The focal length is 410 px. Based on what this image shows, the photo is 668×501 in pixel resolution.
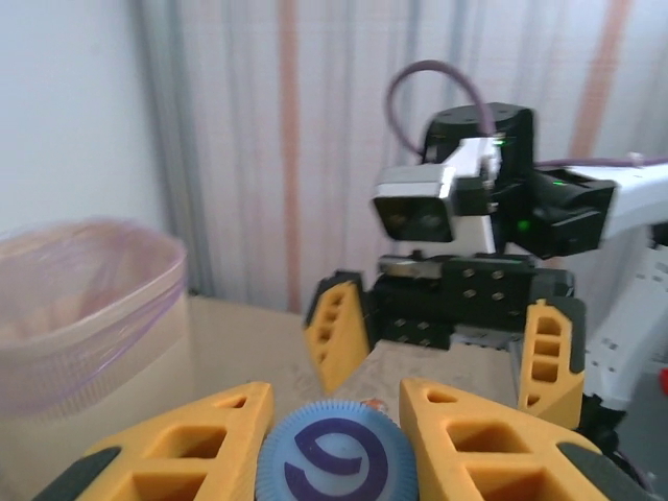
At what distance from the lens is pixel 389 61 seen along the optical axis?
2.334ft

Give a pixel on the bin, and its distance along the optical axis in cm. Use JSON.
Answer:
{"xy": [73, 303], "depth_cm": 59.5}

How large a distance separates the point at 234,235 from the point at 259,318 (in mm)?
206

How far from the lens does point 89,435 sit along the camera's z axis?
1.377 feet

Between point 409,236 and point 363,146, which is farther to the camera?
point 363,146

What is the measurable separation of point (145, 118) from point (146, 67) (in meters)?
0.102

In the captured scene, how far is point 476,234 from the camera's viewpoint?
0.813 feet

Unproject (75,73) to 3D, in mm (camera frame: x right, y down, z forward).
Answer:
(-433, -297, 686)

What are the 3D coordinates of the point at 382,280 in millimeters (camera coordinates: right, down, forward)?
(37, 23, 287)

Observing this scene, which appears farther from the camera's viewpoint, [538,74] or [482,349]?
[482,349]

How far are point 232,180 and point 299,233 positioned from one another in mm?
186

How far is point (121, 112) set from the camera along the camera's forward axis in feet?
2.598

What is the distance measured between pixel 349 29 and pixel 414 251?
1.912 feet

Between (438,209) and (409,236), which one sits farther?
(409,236)

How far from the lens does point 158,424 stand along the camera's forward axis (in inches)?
2.74

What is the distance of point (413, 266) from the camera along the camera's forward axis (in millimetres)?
268

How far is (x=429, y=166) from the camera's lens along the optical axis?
22.0 cm

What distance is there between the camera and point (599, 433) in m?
0.481
